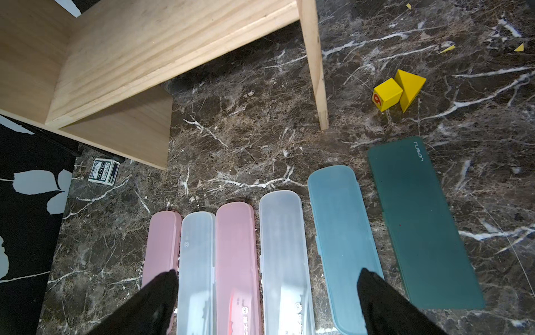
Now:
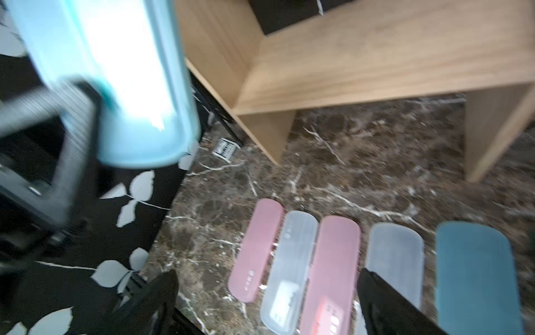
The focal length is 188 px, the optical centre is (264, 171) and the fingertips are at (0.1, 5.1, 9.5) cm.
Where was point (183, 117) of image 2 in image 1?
out of view
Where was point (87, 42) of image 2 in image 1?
out of view
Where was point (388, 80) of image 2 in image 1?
[189, 45]
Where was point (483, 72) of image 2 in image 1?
[258, 17]
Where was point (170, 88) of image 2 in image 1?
out of view
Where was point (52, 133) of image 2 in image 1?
out of view
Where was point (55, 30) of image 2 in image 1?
out of view
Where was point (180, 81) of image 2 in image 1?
out of view
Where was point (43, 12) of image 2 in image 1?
out of view
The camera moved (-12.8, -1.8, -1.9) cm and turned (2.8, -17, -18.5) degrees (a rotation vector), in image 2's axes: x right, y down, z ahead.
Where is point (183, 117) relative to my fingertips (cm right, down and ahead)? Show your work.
Same point in image 1: out of view, so can't triangulate
Depth ~ 10.6 cm
Right of the camera = (x - centre x) * depth / focal length = (183 - 264) * 10.6 / 188 = -4.6 cm
Down from the camera = (y - centre y) * depth / focal length = (117 - 171) * 10.6 / 188 = -3.0 cm
From the fingertips = (right, down, depth) - fingertips = (-4.6, -3.0, 10.6) - (0.1, 5.1, 9.5) = (-4.7, -8.1, 1.1) cm
Between the fingers? no
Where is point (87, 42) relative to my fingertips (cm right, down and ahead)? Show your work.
Same point in image 1: out of view, so can't triangulate
Depth ~ 9.5 cm
Right of the camera ~ -9.0 cm
Down from the camera ~ -6.1 cm
From the fingertips = (right, down, depth) - fingertips = (-9.0, -6.1, 9.5) - (0.1, 5.1, 9.5) = (-9.1, -11.2, 0.0) cm
Between the fingers? no
